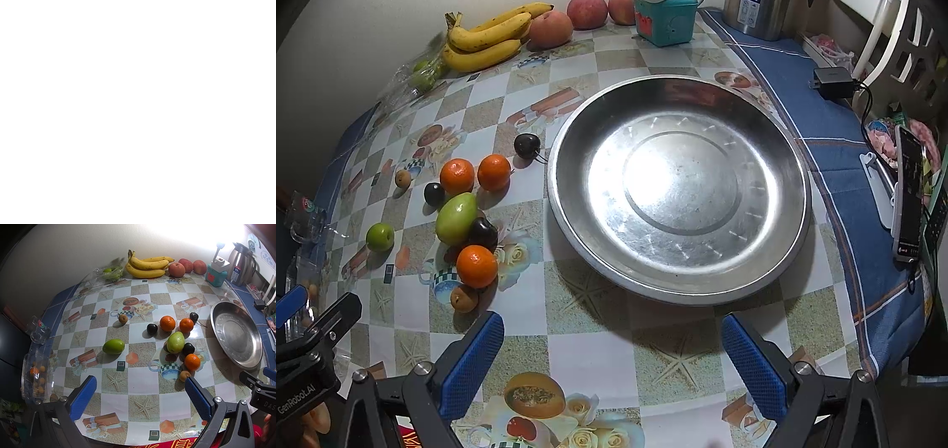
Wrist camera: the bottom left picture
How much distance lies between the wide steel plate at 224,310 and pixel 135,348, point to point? About 12.6 inches, straight-line.
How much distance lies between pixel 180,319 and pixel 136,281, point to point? About 9.8 inches, straight-line.
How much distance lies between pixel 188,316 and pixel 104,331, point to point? About 9.7 inches, straight-line.
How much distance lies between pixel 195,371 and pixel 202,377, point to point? About 0.9 inches, straight-line.
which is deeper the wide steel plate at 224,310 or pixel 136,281 I'd go with pixel 136,281.
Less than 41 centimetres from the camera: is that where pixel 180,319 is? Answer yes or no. yes
